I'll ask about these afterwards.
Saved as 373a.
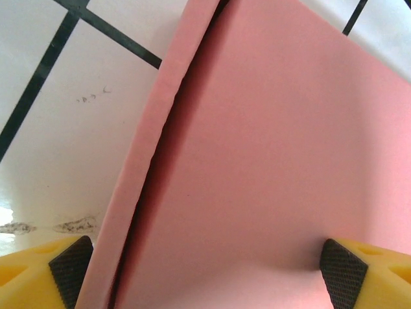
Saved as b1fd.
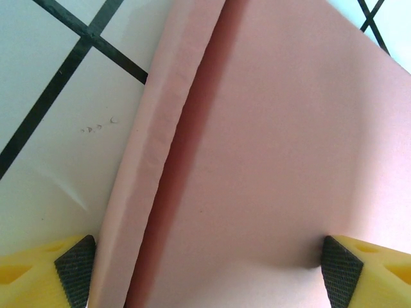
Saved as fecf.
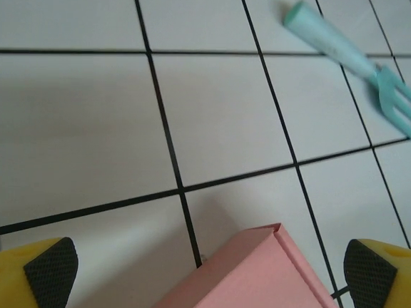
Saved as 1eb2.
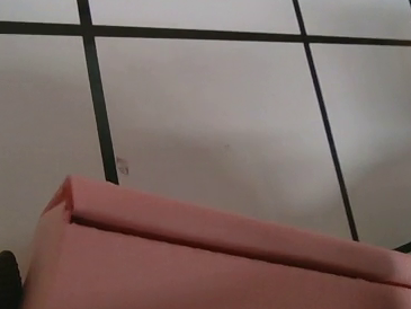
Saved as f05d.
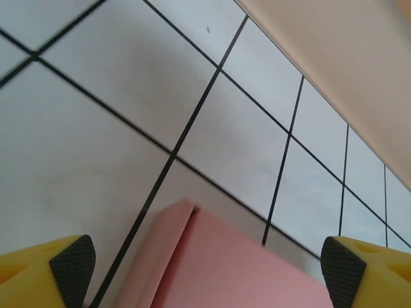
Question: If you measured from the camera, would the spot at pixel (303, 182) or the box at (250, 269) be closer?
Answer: the box at (250, 269)

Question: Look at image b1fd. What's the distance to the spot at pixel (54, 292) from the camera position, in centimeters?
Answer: 7.0 cm

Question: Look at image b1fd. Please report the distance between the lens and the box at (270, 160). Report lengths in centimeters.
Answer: 10.0 cm

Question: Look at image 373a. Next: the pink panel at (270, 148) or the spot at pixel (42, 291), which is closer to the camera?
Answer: the spot at pixel (42, 291)

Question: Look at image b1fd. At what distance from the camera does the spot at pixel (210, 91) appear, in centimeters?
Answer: 8.8 cm

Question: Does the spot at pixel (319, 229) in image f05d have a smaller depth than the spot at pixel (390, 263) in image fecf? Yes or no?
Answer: no

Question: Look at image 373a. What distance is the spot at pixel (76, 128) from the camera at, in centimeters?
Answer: 9.3 cm

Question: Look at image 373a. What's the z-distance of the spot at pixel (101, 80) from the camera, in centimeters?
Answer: 9.2 cm

